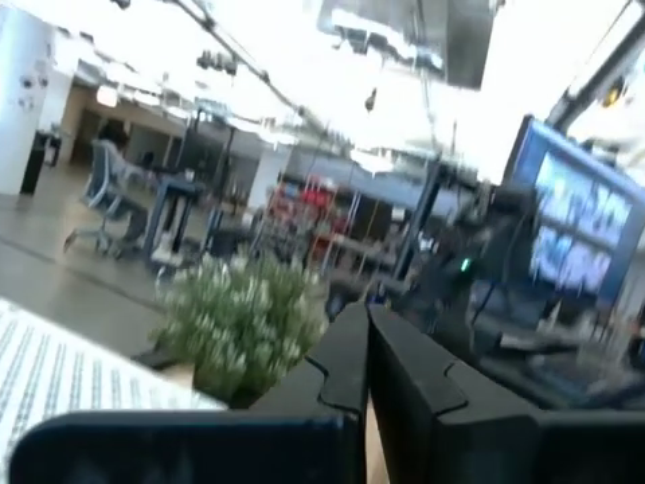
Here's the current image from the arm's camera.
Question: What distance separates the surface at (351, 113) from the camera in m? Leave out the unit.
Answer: 4.32

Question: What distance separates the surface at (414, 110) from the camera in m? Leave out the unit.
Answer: 4.28

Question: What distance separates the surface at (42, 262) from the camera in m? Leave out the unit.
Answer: 2.84

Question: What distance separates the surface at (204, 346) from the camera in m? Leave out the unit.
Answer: 0.42

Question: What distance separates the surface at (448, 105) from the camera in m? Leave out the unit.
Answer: 4.29

